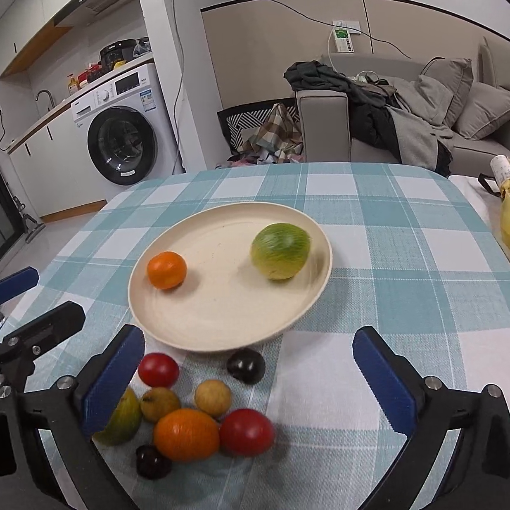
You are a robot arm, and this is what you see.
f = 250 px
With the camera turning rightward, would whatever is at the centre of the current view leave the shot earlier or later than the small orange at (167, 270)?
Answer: later
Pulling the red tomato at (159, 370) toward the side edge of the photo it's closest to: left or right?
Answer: left
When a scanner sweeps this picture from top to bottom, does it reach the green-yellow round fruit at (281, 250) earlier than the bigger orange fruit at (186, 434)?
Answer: yes
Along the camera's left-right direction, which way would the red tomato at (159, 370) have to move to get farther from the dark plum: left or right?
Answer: left
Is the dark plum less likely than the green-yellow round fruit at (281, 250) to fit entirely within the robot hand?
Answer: no
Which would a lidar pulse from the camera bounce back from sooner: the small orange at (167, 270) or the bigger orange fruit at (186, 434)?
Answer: the bigger orange fruit
